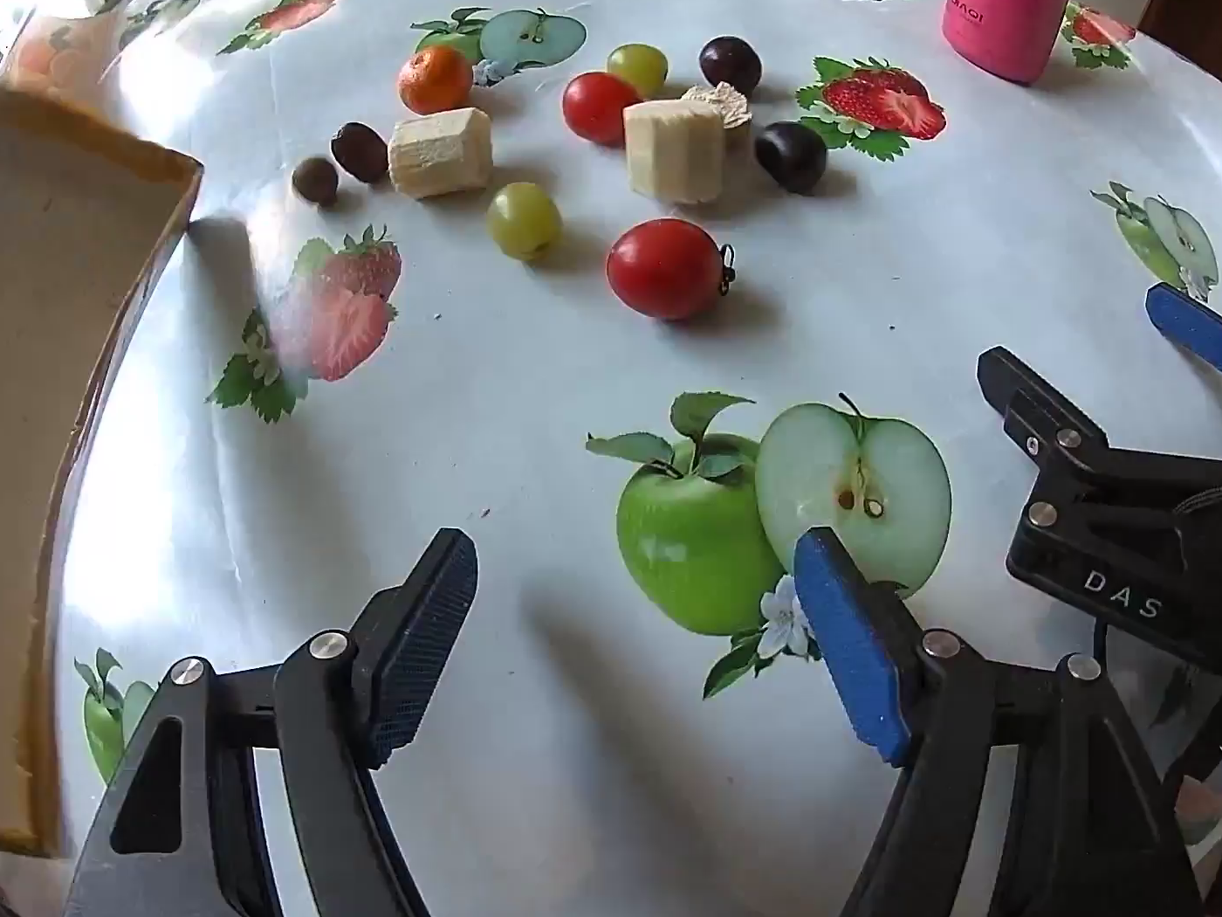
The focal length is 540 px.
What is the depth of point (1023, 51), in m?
0.192
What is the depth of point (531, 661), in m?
0.120
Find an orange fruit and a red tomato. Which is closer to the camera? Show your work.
Orange fruit: at (435, 79), depth ≈ 19.2 cm
Red tomato: at (668, 268), depth ≈ 14.2 cm
Compare the depths: 14.2 < 19.2
Answer: red tomato
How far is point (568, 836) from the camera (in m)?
0.098
